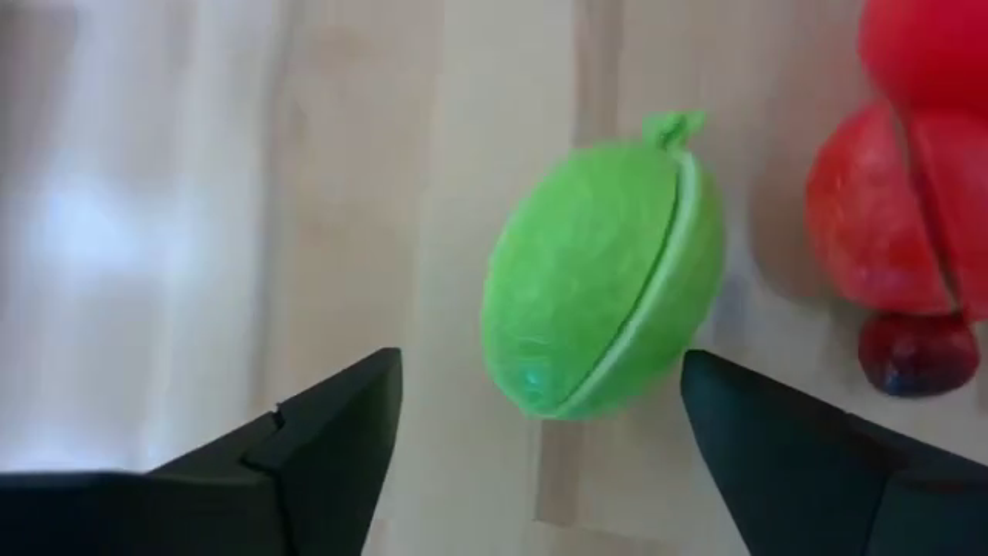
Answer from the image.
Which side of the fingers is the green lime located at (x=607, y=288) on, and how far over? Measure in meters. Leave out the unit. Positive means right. 0.011
